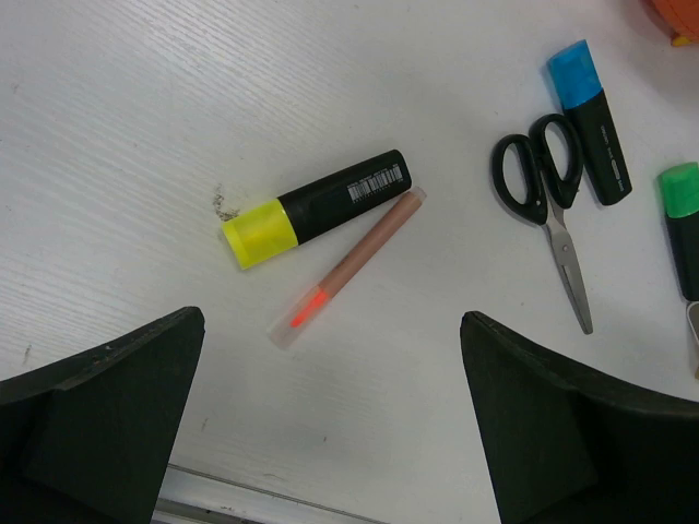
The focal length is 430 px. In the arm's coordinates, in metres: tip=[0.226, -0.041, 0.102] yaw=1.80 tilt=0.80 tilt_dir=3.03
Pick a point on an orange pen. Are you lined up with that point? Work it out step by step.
Orange pen: at (285, 332)
Going straight down, the gripper lands at: (282, 277)
Error right in the picture ≈ 0.001 m
Error up in the picture ≈ -0.031 m
Picture right, in the arm's axes = (cos(yaw), sin(yaw)) = (cos(1.80), sin(1.80)) = (-0.227, 0.974)
Picture up, in the arm's axes = (-sin(yaw), cos(yaw)) = (-0.974, -0.227)
Move = error right × picture right + error up × picture up = 0.001 × (-0.227, 0.974) + (-0.031) × (-0.974, -0.227) = (0.030, 0.008) m
New position = tip + move = (0.226, -0.041) + (0.030, 0.008) = (0.256, -0.033) m
Length of the move = √(0.030² + 0.008²) = 0.031 m
Lined up (within 0.02 m)? 0.031 ≥ 0.02, so no
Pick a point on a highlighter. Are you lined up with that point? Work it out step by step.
Highlighter: at (285, 223)
Going straight down, the gripper lands at: (282, 277)
Error right in the picture ≈ -0.001 m
Error up in the picture ≈ 0.030 m
Picture right, in the arm's axes = (cos(yaw), sin(yaw)) = (cos(1.80), sin(1.80)) = (-0.227, 0.974)
Picture up, in the arm's axes = (-sin(yaw), cos(yaw)) = (-0.974, -0.227)
Move = error right × picture right + error up × picture up = -0.001 × (-0.227, 0.974) + 0.030 × (-0.974, -0.227) = (-0.029, -0.008) m
New position = tip + move = (0.226, -0.041) + (-0.029, -0.008) = (0.197, -0.049) m
Length of the move = √((-0.029)² + (-0.008)²) = 0.030 m
Lined up (within 0.02 m)? 0.030 ≥ 0.02, so no
